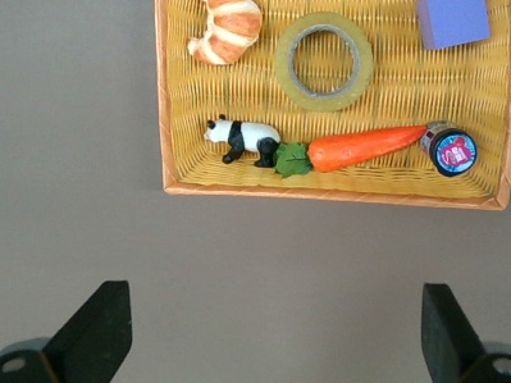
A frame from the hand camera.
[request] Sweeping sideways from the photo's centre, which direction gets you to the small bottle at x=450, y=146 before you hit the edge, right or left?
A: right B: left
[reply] A
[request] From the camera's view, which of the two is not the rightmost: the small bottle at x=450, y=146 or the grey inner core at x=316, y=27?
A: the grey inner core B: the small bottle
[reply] A
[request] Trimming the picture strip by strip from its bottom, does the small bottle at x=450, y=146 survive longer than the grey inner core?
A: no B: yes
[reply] A
